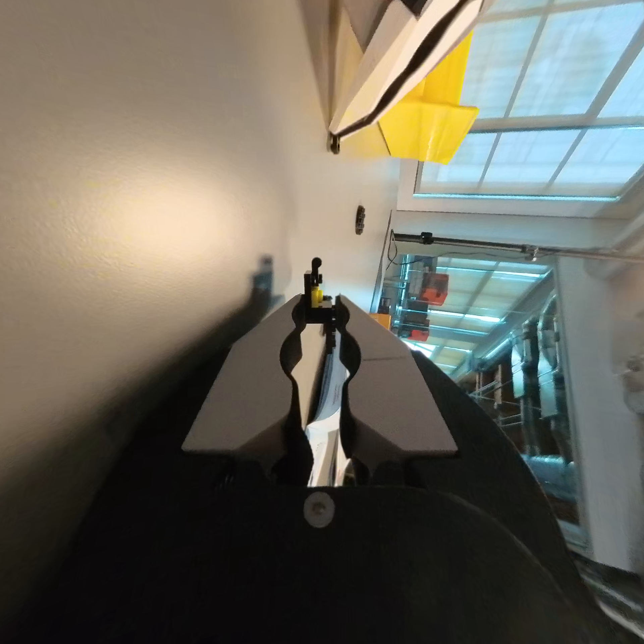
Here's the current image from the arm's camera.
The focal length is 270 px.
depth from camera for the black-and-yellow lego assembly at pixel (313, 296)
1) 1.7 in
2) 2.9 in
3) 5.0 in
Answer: 3
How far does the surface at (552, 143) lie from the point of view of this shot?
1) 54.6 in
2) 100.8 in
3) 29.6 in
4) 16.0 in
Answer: 2
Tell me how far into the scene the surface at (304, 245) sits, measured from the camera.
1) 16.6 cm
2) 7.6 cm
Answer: 1
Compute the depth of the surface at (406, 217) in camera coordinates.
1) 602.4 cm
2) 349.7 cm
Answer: 2
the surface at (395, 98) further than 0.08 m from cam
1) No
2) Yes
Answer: 2
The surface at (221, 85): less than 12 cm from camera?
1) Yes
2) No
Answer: 1
